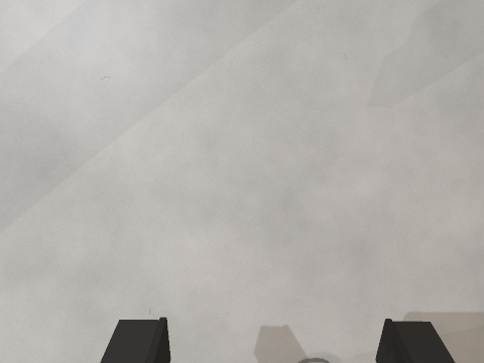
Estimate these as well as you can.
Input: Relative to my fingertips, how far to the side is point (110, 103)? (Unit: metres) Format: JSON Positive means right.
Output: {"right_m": -0.078}
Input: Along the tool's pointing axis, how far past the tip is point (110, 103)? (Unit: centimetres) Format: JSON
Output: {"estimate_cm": 10.2}
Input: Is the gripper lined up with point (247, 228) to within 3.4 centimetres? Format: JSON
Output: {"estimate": true}
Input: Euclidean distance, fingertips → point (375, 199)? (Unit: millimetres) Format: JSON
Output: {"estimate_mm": 107}
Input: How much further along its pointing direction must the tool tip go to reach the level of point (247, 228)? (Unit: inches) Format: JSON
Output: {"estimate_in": 3.2}
